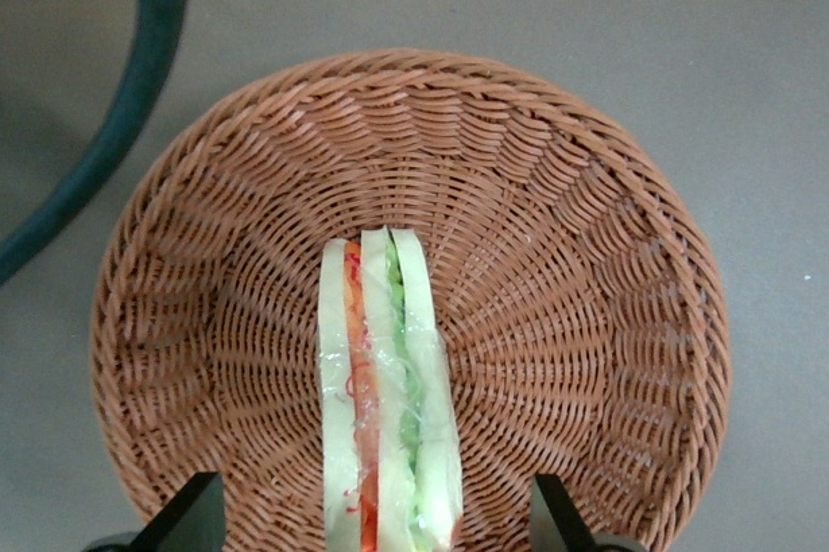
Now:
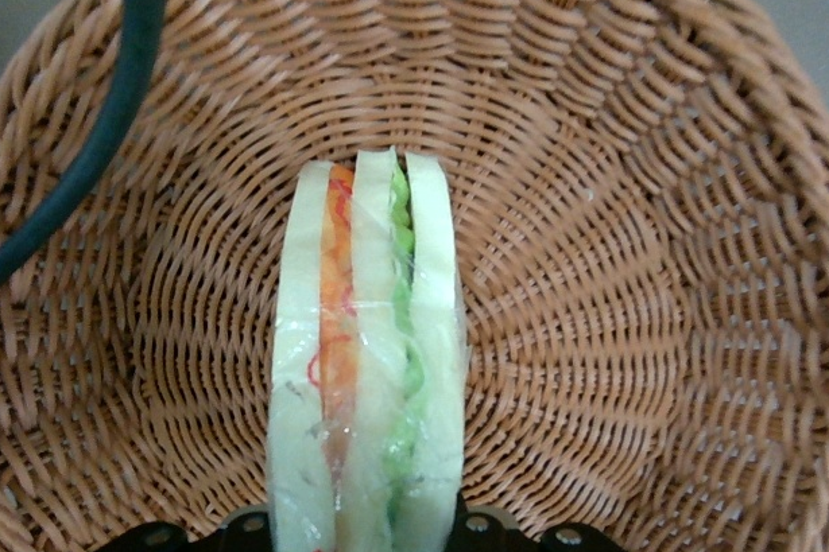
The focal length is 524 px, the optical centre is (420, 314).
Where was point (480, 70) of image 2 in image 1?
[442, 157]
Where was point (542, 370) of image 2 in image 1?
[502, 367]
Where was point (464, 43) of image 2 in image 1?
[428, 142]
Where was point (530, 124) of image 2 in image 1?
[481, 192]
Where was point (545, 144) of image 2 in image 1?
[493, 206]
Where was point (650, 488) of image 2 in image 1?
[594, 448]
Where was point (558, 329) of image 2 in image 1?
[512, 336]
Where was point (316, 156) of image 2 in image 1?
[331, 227]
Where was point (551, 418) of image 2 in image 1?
[513, 400]
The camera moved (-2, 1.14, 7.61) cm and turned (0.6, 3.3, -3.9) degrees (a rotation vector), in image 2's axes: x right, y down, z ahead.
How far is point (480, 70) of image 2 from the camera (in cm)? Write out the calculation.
Match in image 1: (442, 157)
Lens distortion: small
Without the rotation = (442, 157) rotated by (-0.6, -3.3, 3.9) degrees = (422, 164)
Parallax in y = 164 - 70 = 94 px
Pixels from centre = 164 - 314 = -150 px
Depth = (focal length × move down - pixels from centre × move ahead) / parallax = (524 × 1.14 - (-150) × 7.61) / 94 = (597.36 - (-1141.5)) / 94 = 1738.86 / 94 = 18.5 cm
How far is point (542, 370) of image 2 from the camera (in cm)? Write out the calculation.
Match in image 1: (502, 367)
Lens distortion: small
Without the rotation = (502, 367) rotated by (-0.6, -3.3, 3.9) degrees = (467, 377)
Parallax in x = 467 - 542 = -75 px
Pixels from centre = 467 - 420 = 47 px
Depth = (focal length × move right - pixels from centre × move ahead) / parallax = (524 × (-2) - 47 × 7.61) / (-75) = (-1048 - 357.67) / (-75) = -1405.67 / (-75) = 18.7 cm
